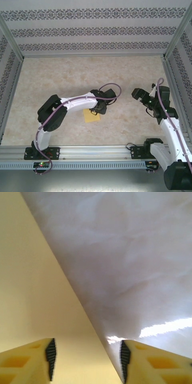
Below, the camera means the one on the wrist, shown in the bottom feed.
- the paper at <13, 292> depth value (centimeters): 11.5
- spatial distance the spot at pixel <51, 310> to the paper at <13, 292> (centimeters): 3.2
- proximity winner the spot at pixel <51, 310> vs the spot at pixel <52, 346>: spot at pixel <52, 346>
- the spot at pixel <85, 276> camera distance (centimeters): 11.0
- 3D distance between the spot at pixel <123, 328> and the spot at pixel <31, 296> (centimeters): 7.2
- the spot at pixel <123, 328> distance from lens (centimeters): 11.6
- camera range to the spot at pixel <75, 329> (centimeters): 11.7
